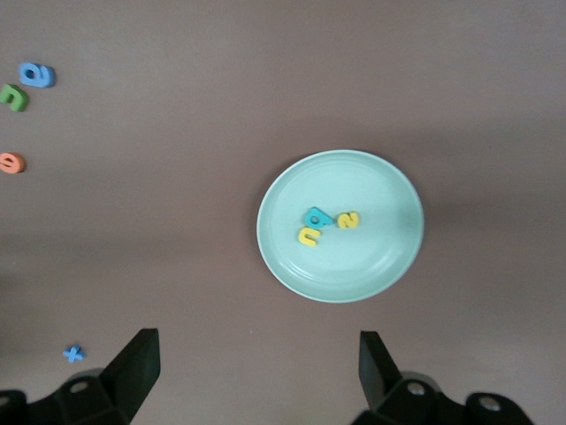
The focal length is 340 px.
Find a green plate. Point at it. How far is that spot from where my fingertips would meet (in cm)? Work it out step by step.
Where the fingertips would meet: at (262, 338), depth ~ 16.4 cm
Green plate: at (371, 257), depth ~ 44.4 cm
Forward = object depth - fingertip depth = 44.4 - 16.4 = 28.0 cm
Right of the fingertips ~ 12.3 cm
Down from the fingertips ~ -0.4 cm
Distance = sqrt(forward**2 + right**2 + down**2) = sqrt(28.0**2 + 12.3**2 + (-0.4)**2) = 30.6 cm
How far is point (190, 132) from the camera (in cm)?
40.4
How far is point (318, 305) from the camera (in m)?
0.48
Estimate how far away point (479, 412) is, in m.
0.09
